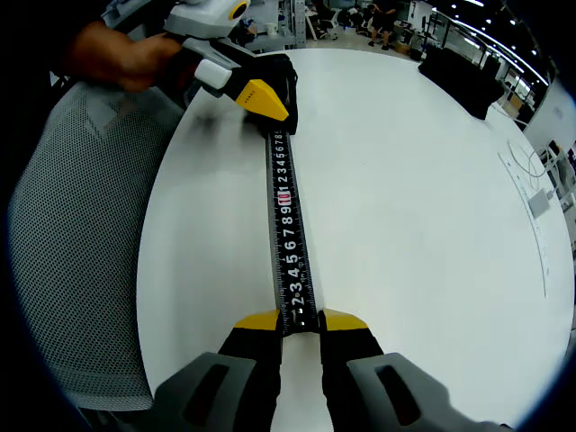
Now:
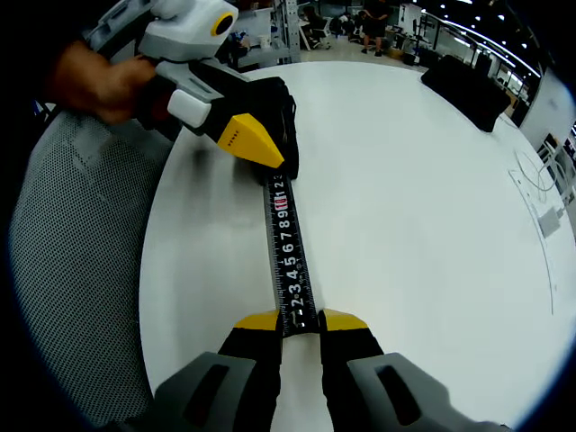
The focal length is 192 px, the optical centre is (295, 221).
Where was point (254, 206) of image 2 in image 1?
[257, 158]
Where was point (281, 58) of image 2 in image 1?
[286, 45]
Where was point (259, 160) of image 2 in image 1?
[269, 114]
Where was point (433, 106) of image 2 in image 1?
[429, 94]
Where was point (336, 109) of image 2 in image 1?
[335, 88]
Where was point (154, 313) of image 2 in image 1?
[154, 254]
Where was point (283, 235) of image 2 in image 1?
[281, 176]
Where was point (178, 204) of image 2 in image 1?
[188, 159]
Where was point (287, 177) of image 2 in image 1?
[286, 133]
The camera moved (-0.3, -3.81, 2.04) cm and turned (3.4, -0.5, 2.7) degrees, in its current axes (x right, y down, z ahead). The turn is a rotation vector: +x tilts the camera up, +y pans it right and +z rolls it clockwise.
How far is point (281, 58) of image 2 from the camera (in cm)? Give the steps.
Same point in image 1: (286, 45)
Lens distortion: too large to triangulate
Depth by eye ≈ 70.8 cm
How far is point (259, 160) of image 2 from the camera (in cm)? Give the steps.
Same point in image 1: (269, 114)
Lens distortion: too large to triangulate
Depth by eye ≈ 13.4 cm
